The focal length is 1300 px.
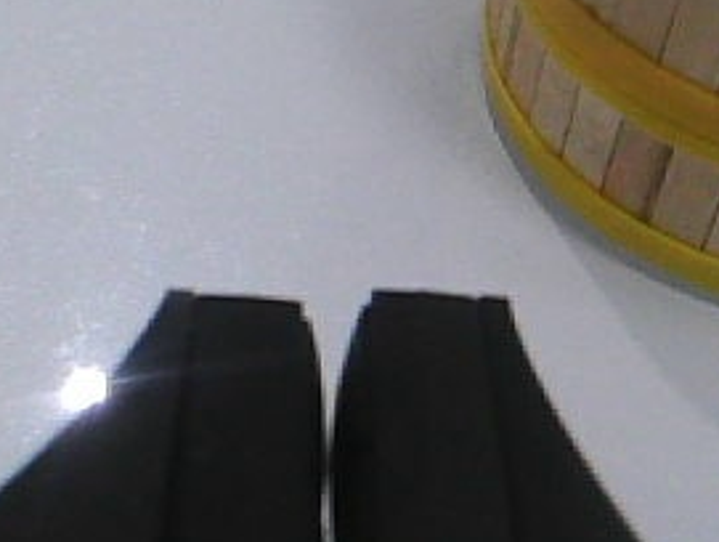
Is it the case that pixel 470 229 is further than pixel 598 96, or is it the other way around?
pixel 470 229

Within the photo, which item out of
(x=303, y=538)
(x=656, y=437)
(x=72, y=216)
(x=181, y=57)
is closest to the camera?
(x=303, y=538)

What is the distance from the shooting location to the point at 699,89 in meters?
0.361

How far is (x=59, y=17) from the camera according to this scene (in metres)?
0.471

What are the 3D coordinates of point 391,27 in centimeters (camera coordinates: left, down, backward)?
(-1.2, -9.1, -48.0)

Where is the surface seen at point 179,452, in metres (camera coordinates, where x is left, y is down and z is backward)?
(0.013, 0.012, -0.092)

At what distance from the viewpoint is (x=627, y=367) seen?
1.304 feet

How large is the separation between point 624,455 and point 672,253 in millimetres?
68

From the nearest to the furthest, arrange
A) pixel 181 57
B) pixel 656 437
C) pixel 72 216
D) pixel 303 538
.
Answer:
pixel 303 538, pixel 656 437, pixel 72 216, pixel 181 57

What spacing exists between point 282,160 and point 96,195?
0.063m

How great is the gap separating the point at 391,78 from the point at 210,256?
0.101m

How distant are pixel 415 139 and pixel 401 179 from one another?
0.062 feet

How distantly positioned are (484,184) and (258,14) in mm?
112

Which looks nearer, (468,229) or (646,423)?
(646,423)

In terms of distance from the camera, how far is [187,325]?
10.8 cm

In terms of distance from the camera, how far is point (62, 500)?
0.276 feet

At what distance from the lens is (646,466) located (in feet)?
1.243

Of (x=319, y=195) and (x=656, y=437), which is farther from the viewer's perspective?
(x=319, y=195)

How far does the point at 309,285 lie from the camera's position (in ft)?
1.338

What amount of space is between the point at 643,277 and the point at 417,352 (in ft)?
1.059

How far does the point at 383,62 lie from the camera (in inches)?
18.44

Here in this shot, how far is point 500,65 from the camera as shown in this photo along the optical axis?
1.456ft

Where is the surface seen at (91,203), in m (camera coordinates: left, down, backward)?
(0.087, -0.022, -0.421)
